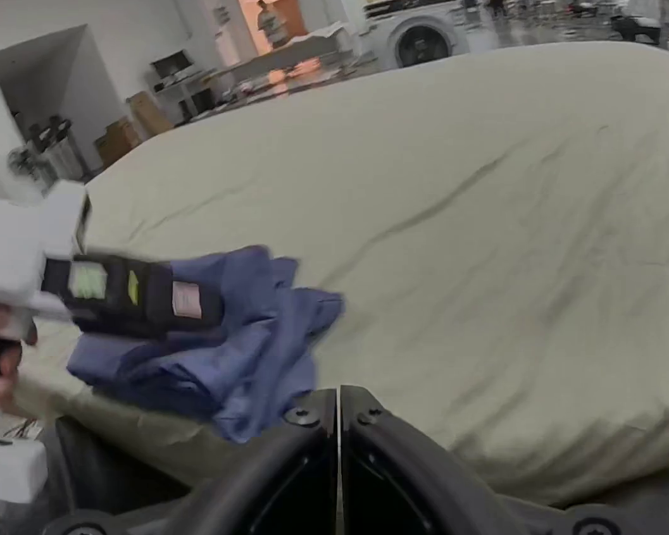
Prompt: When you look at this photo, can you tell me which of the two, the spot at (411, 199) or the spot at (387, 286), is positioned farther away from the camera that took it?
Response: The spot at (411, 199).

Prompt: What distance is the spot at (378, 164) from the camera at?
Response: 47.1 cm.

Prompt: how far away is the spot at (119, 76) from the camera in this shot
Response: 457.7 cm.

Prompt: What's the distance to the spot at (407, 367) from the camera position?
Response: 22.9 cm.

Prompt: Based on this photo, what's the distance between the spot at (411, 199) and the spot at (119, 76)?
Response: 624.1 cm.

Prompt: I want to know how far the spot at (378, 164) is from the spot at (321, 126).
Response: 28.4 cm.

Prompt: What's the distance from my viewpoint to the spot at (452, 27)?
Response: 175.7 cm.

